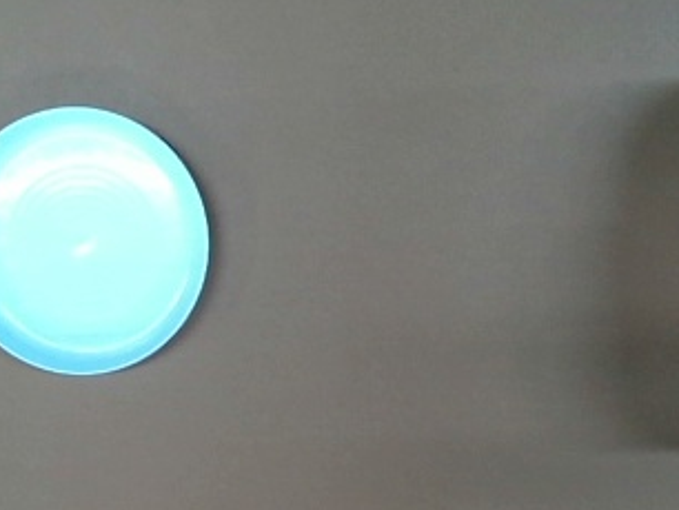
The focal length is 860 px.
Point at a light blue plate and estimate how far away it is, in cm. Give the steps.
Position in the image: (78, 238)
Endpoints: (78, 107), (78, 373)
Size in pixels = 373 - 107 = 266 px
Actual size ≈ 18.6 cm
Depth = focal length · actual size / size in pixels = 860 · 18.6 / 266 = 60.1 cm
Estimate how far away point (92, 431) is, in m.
0.642
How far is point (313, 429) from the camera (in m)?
0.633
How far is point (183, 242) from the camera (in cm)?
60.7
